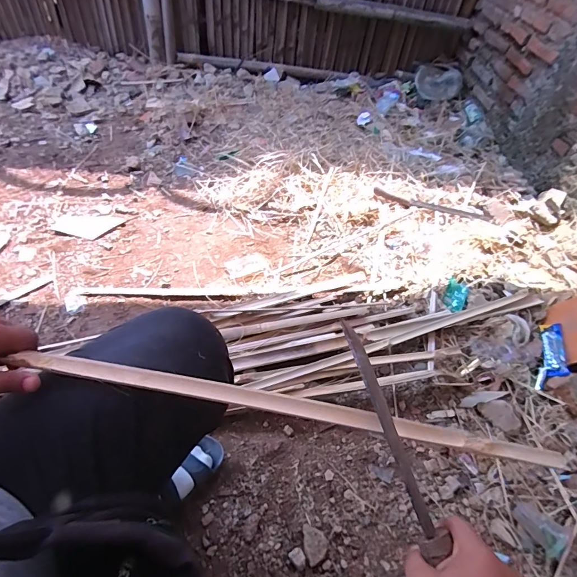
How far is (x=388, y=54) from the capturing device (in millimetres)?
2036

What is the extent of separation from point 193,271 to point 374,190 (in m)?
0.678

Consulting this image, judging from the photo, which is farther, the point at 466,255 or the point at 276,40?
the point at 276,40

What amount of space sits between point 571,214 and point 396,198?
25.92 inches

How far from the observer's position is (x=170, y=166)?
1.438 metres

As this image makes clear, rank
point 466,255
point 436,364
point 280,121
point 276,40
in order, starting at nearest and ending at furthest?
point 436,364, point 466,255, point 280,121, point 276,40

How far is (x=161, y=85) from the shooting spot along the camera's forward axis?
176.8 cm

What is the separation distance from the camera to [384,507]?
750 millimetres

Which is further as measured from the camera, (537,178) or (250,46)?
(250,46)

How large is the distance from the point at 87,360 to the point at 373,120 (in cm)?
160.5

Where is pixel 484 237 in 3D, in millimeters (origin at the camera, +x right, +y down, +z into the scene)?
(616, -158, 1213)

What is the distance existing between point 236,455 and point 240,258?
570 mm

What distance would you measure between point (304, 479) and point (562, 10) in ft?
5.848

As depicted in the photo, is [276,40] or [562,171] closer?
[562,171]

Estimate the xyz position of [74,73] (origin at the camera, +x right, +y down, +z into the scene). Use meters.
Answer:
(-0.972, -0.974, 1.764)

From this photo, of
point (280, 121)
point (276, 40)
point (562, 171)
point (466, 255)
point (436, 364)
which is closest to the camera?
point (436, 364)

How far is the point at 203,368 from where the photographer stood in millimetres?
454

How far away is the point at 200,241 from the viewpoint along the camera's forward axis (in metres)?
1.183

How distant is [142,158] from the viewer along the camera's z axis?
1.451 metres

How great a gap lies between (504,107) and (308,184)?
1.030m

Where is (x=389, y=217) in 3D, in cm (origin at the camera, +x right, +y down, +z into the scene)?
(33.4, -23.3, 126.7)

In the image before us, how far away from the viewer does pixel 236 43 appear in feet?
6.139

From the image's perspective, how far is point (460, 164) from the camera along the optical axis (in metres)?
1.539
